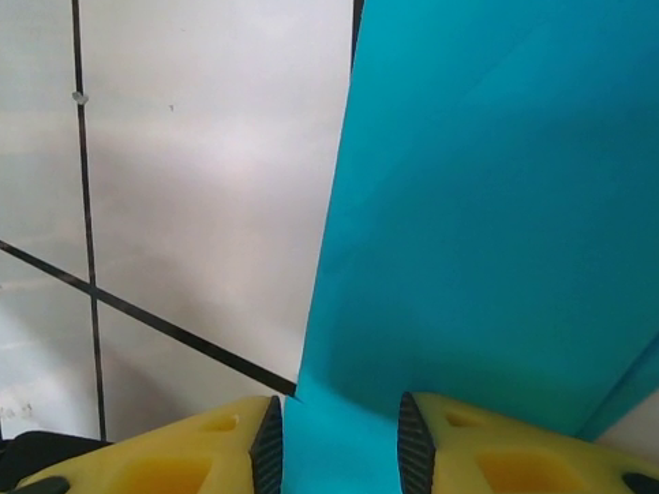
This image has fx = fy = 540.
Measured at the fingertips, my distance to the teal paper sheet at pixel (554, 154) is 56 millimeters.
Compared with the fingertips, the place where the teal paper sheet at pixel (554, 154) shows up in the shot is higher.
